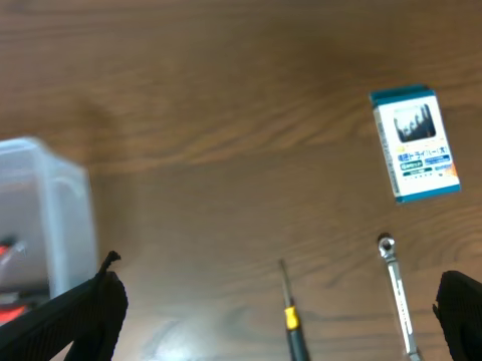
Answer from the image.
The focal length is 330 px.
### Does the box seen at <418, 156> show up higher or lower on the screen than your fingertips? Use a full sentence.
In the image, the box seen at <418, 156> appears higher than the fingertips.

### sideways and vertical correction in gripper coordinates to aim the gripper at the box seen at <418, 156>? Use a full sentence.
To center the box seen at <418, 156> on the tool axis, the gripper moves 0.169 m to the right and 0.069 m down.

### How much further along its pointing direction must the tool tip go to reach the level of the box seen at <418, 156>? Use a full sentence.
Counting only the direction the gripper points, the box seen at <418, 156> is ahead of the jaw tips by 0.302 m.

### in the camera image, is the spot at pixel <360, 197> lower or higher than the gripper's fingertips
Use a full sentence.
The spot at pixel <360, 197> is higher in the camera image.

